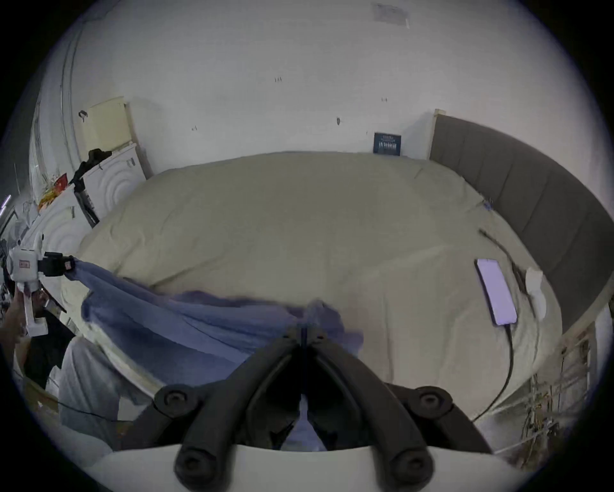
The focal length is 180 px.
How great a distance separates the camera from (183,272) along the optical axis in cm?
32.3

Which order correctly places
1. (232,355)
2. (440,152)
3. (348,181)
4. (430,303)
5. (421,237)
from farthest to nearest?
1. (440,152)
2. (348,181)
3. (421,237)
4. (430,303)
5. (232,355)

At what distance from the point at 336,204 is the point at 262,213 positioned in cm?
19.8

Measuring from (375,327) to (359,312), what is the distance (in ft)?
0.111

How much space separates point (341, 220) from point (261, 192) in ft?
0.938

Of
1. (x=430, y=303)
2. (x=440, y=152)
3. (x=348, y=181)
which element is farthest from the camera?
(x=440, y=152)

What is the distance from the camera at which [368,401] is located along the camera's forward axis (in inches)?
1.66

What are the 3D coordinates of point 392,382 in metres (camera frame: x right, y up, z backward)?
(0.110, -0.175, -0.175)

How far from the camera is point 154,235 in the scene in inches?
16.84

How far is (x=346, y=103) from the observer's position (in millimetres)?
824

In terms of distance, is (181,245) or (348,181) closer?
(181,245)

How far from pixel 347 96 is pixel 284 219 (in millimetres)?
912

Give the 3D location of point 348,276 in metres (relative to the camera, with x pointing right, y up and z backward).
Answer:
(0.072, -0.052, -0.306)

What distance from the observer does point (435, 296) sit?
0.259m

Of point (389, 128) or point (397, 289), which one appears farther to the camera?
point (389, 128)

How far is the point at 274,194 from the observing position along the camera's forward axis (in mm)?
540

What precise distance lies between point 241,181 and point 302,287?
53.8cm

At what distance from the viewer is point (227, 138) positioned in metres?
1.009

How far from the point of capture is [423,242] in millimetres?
351

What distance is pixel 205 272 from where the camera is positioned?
0.323 meters

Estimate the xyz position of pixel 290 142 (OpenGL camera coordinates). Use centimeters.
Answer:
(-10.5, 65.1, -101.5)

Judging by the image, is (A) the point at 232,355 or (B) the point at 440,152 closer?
(A) the point at 232,355

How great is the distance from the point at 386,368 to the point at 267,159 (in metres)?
1.000
